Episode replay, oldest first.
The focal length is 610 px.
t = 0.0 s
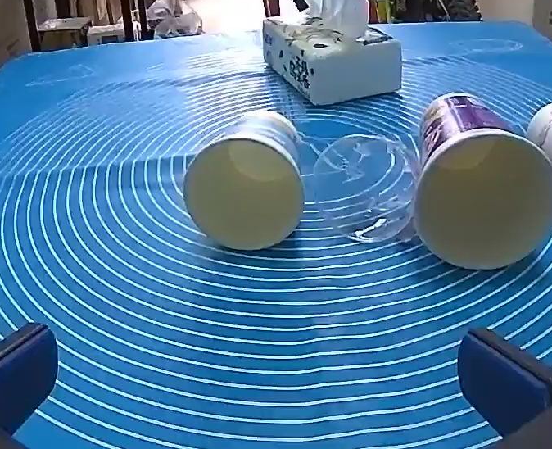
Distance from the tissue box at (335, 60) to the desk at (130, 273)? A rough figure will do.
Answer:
around 0.27 meters
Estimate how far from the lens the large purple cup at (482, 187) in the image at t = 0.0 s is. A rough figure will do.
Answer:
around 0.31 meters
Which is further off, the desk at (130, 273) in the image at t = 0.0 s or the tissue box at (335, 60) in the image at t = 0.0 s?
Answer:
the tissue box
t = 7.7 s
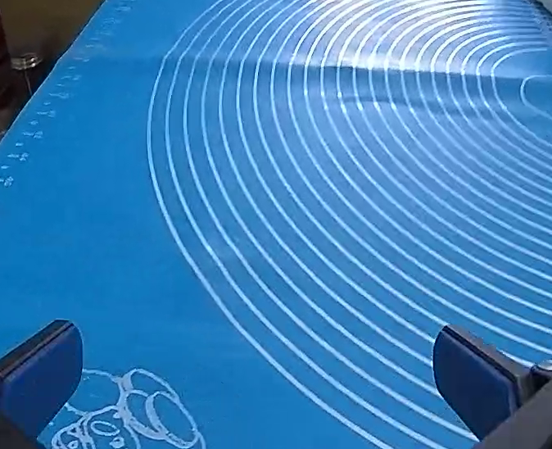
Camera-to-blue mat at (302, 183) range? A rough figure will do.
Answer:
around 0.29 meters
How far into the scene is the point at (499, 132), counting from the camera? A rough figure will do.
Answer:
around 0.33 meters
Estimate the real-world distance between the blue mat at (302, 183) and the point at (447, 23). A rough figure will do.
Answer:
around 0.21 meters
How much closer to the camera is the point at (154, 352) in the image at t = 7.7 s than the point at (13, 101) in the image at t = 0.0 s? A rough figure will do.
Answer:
0.37 meters
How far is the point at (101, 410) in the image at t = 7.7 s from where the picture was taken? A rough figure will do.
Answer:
around 0.20 meters
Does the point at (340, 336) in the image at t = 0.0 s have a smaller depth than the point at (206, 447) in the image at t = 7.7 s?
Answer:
no
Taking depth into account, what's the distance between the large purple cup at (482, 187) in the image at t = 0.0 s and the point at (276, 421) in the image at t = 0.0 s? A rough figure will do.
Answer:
around 0.16 meters
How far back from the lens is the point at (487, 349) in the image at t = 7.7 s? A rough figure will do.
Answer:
around 0.13 meters
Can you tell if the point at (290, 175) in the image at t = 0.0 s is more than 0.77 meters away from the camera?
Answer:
no
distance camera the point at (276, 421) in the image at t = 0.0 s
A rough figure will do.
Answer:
around 0.26 meters
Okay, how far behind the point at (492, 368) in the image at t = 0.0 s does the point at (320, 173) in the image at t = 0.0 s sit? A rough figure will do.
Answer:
around 0.32 meters
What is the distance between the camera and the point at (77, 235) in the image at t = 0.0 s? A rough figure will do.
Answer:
around 0.39 meters
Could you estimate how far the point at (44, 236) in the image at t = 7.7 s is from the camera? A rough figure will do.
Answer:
around 0.26 meters
